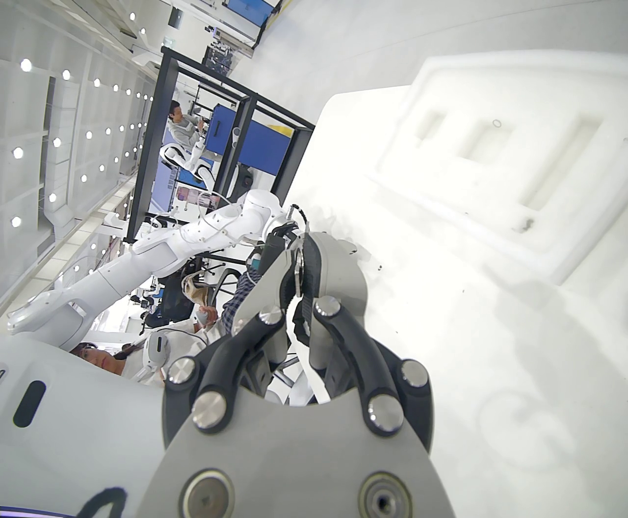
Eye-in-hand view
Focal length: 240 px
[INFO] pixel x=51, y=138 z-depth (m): 3.73
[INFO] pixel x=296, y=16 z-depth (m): 3.37
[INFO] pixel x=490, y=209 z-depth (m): 0.25
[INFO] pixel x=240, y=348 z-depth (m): 0.07
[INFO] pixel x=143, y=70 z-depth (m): 5.15
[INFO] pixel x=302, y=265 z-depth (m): 0.12
